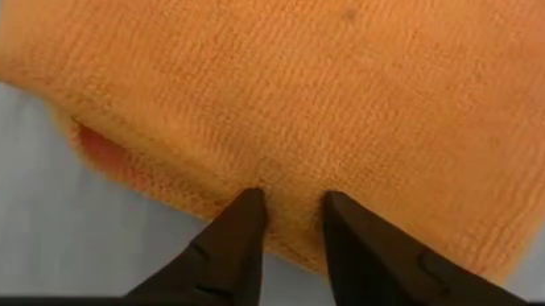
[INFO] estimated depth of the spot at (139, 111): 10.1 centimeters.
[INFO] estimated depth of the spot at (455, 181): 11.6 centimeters.
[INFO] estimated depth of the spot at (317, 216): 11.2 centimeters.
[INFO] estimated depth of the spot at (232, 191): 10.8 centimeters.
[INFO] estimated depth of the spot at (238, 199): 9.8 centimeters.
